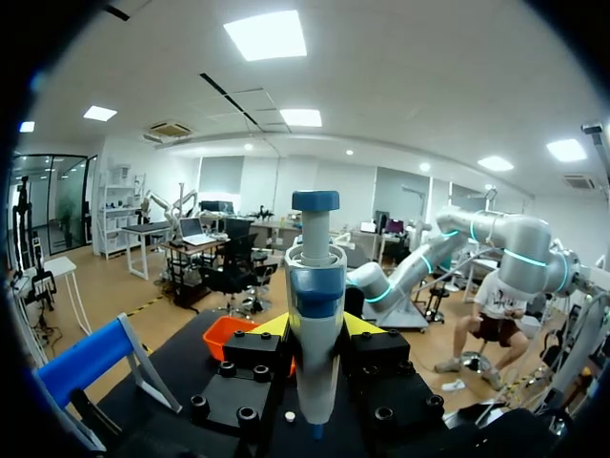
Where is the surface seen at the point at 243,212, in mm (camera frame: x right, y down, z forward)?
(-1980, -738, 5361)

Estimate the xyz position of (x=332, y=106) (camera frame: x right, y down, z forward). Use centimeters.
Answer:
(23.4, -179.3, 231.6)

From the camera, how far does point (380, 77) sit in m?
1.474

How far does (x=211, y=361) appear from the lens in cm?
49.5

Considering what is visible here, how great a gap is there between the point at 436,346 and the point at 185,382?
2247 mm

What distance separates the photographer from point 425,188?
492.9 centimetres

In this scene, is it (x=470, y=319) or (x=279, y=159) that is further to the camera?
(x=279, y=159)

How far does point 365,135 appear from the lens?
3254mm

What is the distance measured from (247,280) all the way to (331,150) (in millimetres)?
3424

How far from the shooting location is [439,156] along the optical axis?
3290 millimetres

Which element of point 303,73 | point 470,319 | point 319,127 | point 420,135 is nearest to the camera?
point 470,319

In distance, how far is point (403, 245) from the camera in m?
4.445

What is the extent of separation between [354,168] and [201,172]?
449.8cm

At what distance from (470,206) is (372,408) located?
20.980 ft

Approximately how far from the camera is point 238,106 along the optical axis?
2.340 meters

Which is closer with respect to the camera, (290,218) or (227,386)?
(227,386)

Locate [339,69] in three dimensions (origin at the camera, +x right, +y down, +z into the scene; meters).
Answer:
(0.242, -1.651, 1.447)

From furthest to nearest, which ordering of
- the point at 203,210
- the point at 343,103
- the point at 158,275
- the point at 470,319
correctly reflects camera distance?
the point at 203,210 > the point at 158,275 > the point at 343,103 > the point at 470,319

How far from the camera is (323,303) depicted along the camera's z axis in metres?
0.088

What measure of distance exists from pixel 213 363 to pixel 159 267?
10.823 feet

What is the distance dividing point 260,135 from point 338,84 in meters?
2.215

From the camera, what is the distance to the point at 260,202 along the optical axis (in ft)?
17.326

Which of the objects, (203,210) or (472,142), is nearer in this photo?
(472,142)
